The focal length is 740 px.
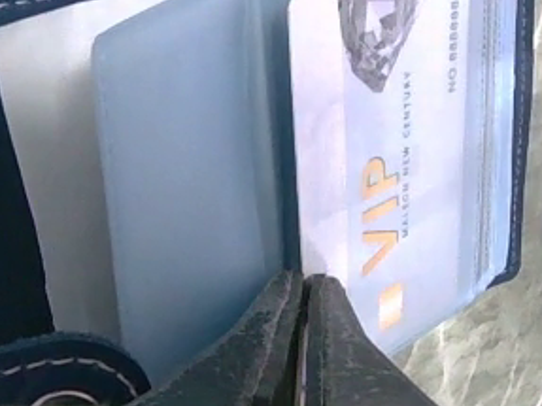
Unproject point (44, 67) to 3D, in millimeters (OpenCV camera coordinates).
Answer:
(-31, -19, 107)

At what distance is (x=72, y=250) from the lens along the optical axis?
0.114 m

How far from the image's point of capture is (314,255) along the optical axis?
147mm

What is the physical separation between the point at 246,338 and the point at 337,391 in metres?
0.023

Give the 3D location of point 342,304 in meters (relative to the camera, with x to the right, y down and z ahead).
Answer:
(0.012, 0.017, 0.122)

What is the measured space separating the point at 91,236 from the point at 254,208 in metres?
0.031

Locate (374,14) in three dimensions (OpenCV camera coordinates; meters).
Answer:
(0.020, -0.036, 0.140)

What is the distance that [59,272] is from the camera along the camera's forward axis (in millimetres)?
114

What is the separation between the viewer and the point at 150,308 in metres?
0.122

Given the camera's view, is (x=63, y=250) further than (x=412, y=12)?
No

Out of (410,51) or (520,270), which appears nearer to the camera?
(410,51)

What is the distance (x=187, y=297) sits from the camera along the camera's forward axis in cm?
12.7

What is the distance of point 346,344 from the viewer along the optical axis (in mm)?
103

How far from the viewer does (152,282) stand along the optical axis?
12.2 cm

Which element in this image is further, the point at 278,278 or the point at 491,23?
the point at 491,23

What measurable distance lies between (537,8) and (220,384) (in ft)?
0.502

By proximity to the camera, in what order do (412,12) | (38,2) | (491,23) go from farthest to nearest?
1. (491,23)
2. (412,12)
3. (38,2)

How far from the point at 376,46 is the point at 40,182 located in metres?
0.069

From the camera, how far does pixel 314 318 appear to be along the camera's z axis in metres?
0.116

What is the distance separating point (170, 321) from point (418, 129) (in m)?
0.070

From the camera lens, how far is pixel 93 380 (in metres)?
0.103

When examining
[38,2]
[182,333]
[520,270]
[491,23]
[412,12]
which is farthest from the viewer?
[520,270]
